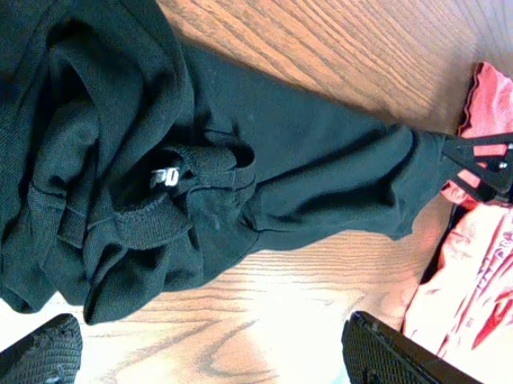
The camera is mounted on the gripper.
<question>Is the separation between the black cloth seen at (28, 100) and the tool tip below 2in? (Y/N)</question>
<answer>N</answer>
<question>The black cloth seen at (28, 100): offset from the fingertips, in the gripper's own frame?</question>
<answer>3.4in to the left, then 1.6in up, then 4.1in forward</answer>
